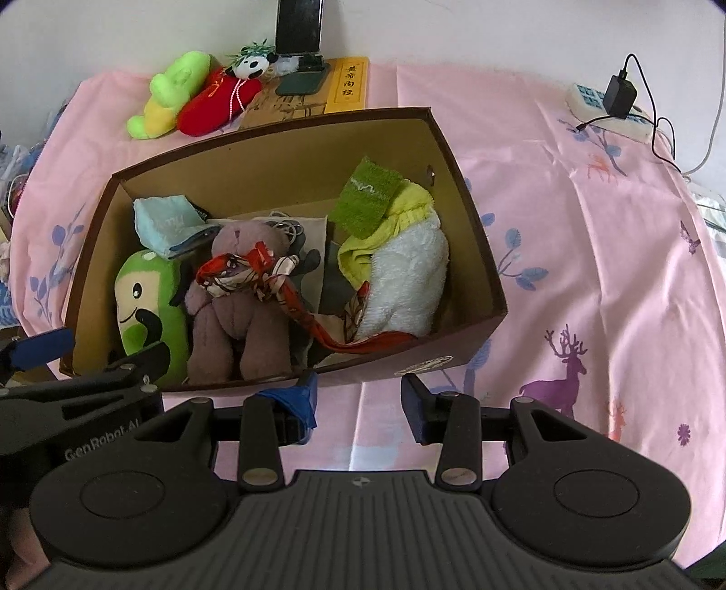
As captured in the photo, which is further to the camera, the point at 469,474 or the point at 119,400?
the point at 119,400

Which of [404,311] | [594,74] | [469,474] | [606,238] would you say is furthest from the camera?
[594,74]

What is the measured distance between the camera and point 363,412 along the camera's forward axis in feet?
0.862

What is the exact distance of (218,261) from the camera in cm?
25.1

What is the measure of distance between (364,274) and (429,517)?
26.5cm

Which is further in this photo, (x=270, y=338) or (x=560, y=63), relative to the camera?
(x=560, y=63)

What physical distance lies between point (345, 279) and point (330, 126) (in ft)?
0.459

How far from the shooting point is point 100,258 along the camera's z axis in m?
0.239

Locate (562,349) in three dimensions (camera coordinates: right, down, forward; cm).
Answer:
(18.5, 5.0, 27.3)

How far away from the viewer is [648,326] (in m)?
0.271

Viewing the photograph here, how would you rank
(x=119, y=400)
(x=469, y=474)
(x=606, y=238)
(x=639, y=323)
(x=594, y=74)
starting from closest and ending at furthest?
(x=469, y=474) < (x=119, y=400) < (x=639, y=323) < (x=606, y=238) < (x=594, y=74)

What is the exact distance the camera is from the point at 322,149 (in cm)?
29.3

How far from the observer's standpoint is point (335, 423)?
0.260 meters

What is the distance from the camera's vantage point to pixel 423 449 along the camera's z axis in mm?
247

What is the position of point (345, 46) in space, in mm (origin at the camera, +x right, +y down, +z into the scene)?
(-33, -435, 471)

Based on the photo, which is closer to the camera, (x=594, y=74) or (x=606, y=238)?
(x=606, y=238)

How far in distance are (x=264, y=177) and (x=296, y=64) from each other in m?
0.310

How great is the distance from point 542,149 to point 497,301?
12.94 inches

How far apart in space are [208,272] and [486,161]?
1.107 ft

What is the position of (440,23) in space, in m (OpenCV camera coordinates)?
(0.128, -0.450, 0.414)

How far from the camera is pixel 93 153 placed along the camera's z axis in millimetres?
416

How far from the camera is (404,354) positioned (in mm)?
184

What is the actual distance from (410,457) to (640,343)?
0.267 metres
